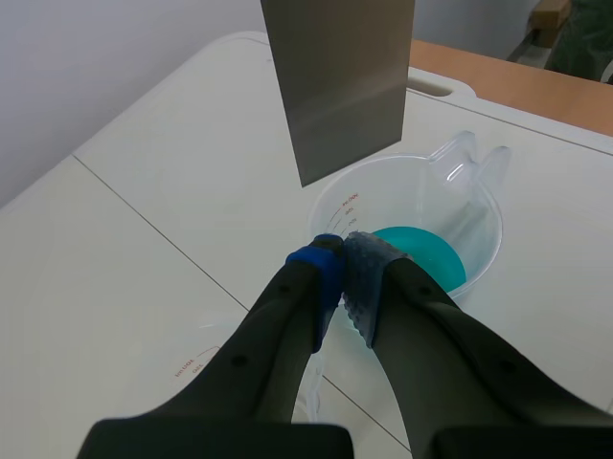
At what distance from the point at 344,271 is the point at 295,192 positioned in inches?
8.90

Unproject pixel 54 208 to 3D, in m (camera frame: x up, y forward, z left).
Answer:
(0.031, 0.418, 0.286)

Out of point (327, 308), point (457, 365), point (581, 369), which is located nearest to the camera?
point (457, 365)

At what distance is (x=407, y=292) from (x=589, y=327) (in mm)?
203

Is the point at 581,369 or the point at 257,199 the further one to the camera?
the point at 257,199

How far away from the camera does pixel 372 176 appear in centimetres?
23.7

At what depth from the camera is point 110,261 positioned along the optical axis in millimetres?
355

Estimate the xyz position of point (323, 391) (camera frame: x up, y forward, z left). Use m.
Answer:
(-0.101, 0.243, -0.009)

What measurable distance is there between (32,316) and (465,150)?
1.274 ft

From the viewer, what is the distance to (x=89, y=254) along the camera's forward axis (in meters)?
0.366

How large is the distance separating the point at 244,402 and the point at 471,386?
0.131 feet

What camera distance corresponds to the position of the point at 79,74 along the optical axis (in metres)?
0.483

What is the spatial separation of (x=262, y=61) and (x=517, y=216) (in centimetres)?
35.6

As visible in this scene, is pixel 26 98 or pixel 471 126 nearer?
pixel 471 126

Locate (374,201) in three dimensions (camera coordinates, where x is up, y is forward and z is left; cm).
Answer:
(2.3, 24.9, -4.3)

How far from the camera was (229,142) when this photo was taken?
40.6cm

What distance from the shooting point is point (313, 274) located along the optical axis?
0.329ft

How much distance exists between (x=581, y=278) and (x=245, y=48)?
1.518 ft

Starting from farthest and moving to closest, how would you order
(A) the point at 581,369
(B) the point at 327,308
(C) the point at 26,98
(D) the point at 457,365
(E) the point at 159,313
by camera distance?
(C) the point at 26,98
(E) the point at 159,313
(A) the point at 581,369
(B) the point at 327,308
(D) the point at 457,365

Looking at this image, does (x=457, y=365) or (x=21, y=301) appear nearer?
(x=457, y=365)

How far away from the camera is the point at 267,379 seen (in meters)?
0.066

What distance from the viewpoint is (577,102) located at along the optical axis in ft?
2.012

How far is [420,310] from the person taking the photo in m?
0.085
